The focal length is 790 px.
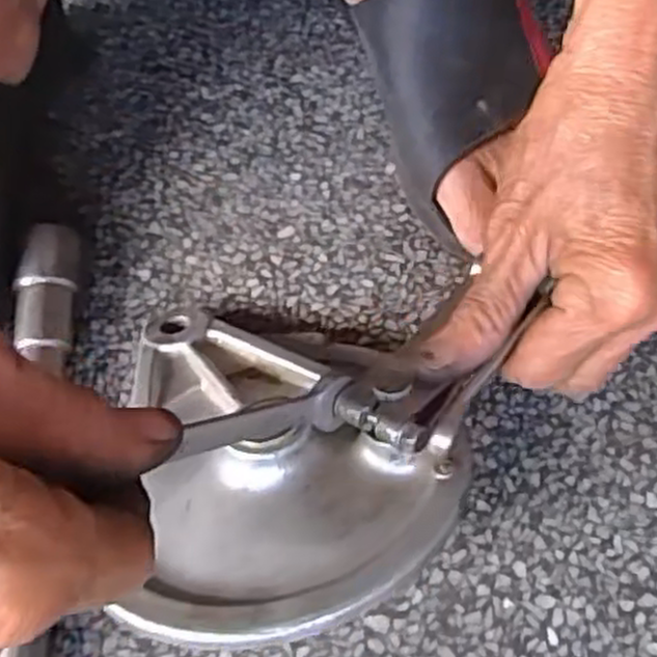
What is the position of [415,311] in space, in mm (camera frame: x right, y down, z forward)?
(41, -8, 356)

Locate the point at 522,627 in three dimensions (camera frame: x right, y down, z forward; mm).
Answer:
(72, 110, 284)

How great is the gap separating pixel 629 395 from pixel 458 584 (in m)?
0.107

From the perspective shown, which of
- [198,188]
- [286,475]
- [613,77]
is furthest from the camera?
[198,188]

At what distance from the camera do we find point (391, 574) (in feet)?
0.786

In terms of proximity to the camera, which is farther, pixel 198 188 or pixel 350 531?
pixel 198 188

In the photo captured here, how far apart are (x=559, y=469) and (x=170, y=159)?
24.7 centimetres

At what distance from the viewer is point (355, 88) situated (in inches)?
16.93

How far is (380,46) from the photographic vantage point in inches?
14.03

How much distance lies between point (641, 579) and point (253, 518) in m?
0.147

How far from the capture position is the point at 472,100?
344 millimetres

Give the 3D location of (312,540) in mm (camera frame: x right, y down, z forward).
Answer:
(-3, 66, 253)

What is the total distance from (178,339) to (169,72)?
0.185 meters

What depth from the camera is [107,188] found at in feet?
1.361

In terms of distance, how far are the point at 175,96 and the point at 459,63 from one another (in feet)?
0.551

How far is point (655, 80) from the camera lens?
0.784 ft

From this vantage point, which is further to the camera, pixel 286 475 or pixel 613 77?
pixel 286 475

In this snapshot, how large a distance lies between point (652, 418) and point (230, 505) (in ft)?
0.572

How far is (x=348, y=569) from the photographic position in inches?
9.61

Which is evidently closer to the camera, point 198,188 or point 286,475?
point 286,475

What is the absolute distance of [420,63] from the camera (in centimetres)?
34.5

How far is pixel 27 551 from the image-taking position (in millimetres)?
147

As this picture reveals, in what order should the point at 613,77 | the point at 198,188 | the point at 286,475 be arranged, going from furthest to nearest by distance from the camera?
the point at 198,188
the point at 286,475
the point at 613,77
